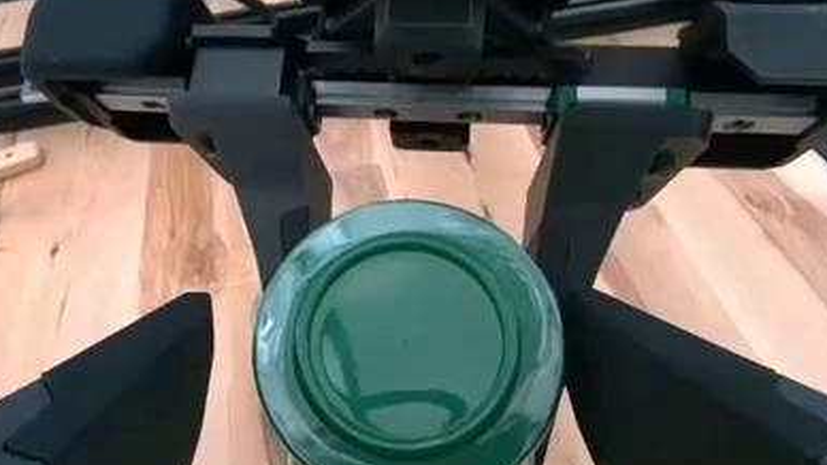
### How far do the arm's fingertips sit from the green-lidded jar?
Around 11mm, I'd say.

